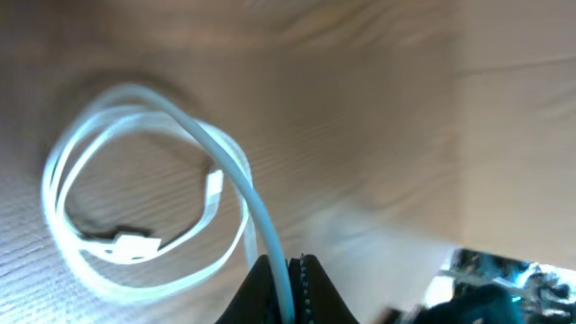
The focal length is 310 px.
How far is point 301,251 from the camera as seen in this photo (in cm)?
31.0

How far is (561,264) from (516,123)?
0.301 metres

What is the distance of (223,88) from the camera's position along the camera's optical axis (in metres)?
0.230

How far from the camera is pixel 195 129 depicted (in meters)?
0.208

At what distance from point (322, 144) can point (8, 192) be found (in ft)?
0.800

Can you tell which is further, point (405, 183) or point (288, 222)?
point (405, 183)

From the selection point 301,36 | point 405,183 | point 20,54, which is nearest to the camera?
point 20,54

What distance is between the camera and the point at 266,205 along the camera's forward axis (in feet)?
0.890

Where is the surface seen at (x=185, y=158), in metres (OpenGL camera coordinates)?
(-0.070, 0.003, -0.212)

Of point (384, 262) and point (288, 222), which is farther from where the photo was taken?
point (384, 262)

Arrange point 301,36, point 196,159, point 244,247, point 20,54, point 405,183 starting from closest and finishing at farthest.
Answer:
1. point 20,54
2. point 196,159
3. point 244,247
4. point 301,36
5. point 405,183

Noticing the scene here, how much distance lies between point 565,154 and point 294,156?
22.66 inches

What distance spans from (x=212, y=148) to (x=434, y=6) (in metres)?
0.469

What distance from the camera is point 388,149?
0.425 metres

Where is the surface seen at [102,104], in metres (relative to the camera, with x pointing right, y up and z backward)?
(-0.104, 0.032, -0.174)

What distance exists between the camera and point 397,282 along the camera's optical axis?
48.5 centimetres

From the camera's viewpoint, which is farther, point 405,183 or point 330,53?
point 405,183

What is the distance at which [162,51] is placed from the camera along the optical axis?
196 millimetres

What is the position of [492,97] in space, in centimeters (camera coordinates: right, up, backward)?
(41.0, 12.9, -62.0)

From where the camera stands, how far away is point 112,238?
0.184 metres

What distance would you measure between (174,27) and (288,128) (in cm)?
12.4

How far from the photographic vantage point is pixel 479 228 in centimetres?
70.4

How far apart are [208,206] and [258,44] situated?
0.133m
